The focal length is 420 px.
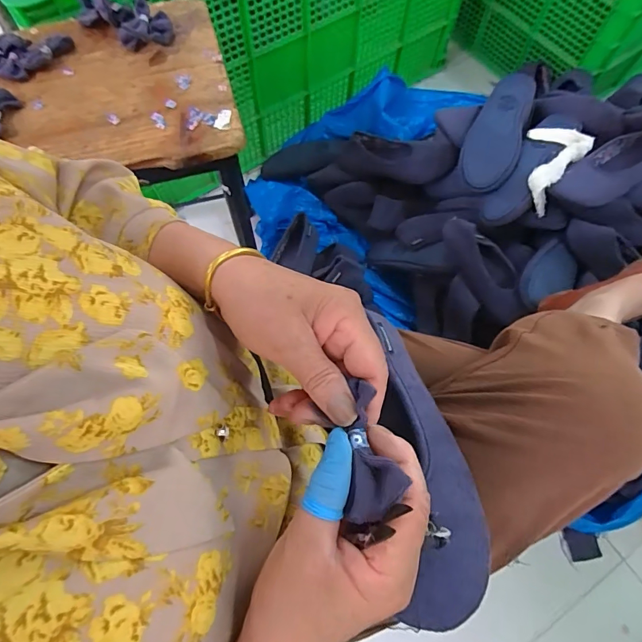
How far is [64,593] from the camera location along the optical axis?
0.554 ft

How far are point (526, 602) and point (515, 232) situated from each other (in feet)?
2.349

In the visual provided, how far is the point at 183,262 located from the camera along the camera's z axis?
0.280 meters

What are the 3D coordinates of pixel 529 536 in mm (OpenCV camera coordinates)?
(165, 171, 335)

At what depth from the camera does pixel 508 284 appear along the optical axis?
2.671 feet

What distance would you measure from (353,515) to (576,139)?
0.847m

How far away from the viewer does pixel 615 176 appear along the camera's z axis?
2.477ft

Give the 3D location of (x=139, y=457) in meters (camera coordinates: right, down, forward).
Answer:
(-0.091, 0.069, 0.208)

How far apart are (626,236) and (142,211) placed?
2.969 feet

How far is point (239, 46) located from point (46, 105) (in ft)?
1.548

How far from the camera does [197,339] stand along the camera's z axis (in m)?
0.246

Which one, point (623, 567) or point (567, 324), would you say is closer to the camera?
point (567, 324)

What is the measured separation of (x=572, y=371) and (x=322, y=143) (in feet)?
3.088

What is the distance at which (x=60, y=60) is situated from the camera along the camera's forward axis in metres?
0.574

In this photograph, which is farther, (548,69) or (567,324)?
(548,69)

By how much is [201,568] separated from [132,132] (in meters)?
0.528

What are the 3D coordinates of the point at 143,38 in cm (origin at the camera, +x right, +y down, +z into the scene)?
(-24.2, -38.3, 57.1)

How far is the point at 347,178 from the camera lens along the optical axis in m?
1.009

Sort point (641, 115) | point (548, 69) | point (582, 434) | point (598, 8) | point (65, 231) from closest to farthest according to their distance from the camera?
1. point (65, 231)
2. point (582, 434)
3. point (641, 115)
4. point (598, 8)
5. point (548, 69)

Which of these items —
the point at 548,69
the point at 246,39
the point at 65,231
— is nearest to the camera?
the point at 65,231

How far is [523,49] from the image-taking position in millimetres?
1216

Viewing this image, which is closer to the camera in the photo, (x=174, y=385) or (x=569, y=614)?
(x=174, y=385)

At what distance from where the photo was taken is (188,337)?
0.784ft
